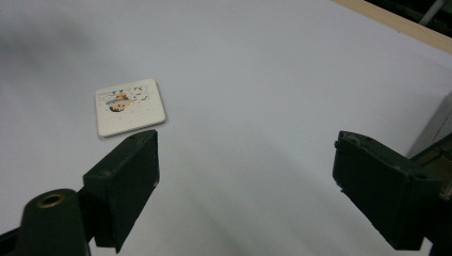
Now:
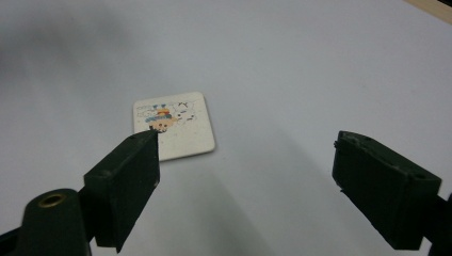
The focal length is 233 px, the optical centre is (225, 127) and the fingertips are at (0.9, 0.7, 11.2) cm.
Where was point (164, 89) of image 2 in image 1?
[122, 78]
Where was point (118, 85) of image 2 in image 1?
[81, 79]
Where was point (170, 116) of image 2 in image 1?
[127, 98]
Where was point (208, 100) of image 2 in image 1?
[160, 85]
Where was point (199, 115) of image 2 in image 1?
[152, 96]
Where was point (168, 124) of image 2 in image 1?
[126, 104]
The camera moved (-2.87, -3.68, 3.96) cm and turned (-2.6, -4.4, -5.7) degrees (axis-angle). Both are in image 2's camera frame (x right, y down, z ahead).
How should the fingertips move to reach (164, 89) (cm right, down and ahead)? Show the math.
Match in image 1: (122, 78)
Lens distortion: small
Corrected for the turn = (122, 78) rotated by (2.6, 4.4, 5.7) degrees = (147, 59)
Disparity in y = 59 - 89 = -30 px
Pixels from centre = 59 - 127 = -68 px
Depth = (focal length · move down - pixels from centre · move ahead) / disparity = (233 · (-3.68) - (-68) · 3.96) / (-30) = (-857.44 - (-269.28)) / (-30) = -588.16 / (-30) = 19.6 cm
Right of the camera = (x - centre x) · depth / focal length = (164 - 225) · 19.6 / 233 = -5.1 cm
Down from the camera = (y - centre y) · depth / focal length = (89 - 127) · 19.6 / 233 = -3.2 cm
From the fingertips = (right, down, depth) - fingertips = (-5.1, -3.2, 19.6) - (0.9, 0.7, 11.2) = (-6.0, -3.9, 8.4) cm
Would closing now pinch that exact spot? no
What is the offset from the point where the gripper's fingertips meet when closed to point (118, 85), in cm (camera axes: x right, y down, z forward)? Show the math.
Match in image 1: (81, 79)
Lens distortion: small
Corrected for the turn = (81, 79) rotated by (2.6, 4.4, 5.7) degrees = (109, 57)
Disparity in y = 57 - 85 = -28 px
Pixels from centre = 57 - 127 = -70 px
Depth = (focal length · move down - pixels from centre · move ahead) / disparity = (233 · (-3.68) - (-70) · 3.96) / (-28) = (-857.44 - (-277.2)) / (-28) = -580.24 / (-28) = 20.7 cm
Right of the camera = (x - centre x) · depth / focal length = (118 - 225) · 20.7 / 233 = -9.5 cm
Down from the camera = (y - centre y) · depth / focal length = (85 - 127) · 20.7 / 233 = -3.7 cm
From the fingertips = (right, down, depth) - fingertips = (-9.5, -3.7, 20.7) - (0.9, 0.7, 11.2) = (-10.4, -4.4, 9.5) cm
Would closing now pinch that exact spot? no
